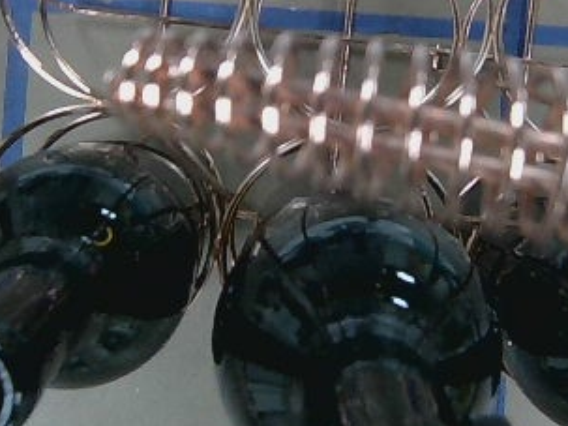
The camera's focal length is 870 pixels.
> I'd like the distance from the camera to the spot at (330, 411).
15.0 centimeters
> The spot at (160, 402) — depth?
42.4 centimeters
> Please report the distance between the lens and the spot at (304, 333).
19.0 centimeters
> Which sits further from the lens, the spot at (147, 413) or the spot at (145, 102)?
the spot at (147, 413)
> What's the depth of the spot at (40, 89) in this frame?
41.1 centimeters
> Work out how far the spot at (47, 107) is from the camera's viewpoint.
41.3 centimeters
